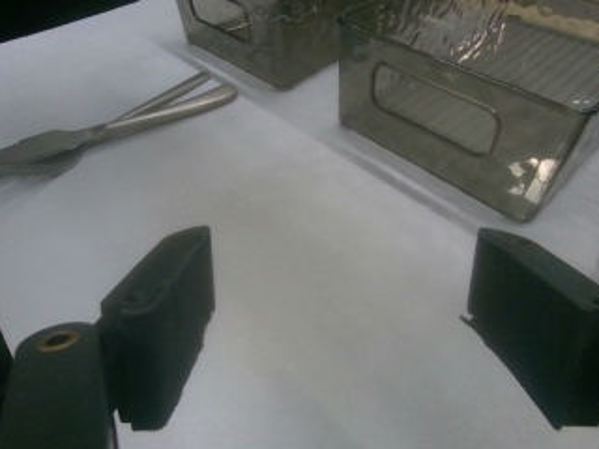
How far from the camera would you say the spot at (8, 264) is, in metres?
0.235

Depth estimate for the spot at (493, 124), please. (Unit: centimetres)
23.7

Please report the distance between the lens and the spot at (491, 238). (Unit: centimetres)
9.0

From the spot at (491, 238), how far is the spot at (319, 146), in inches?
8.3

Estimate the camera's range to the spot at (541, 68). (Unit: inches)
13.4

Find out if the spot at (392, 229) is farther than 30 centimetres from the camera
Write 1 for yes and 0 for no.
0

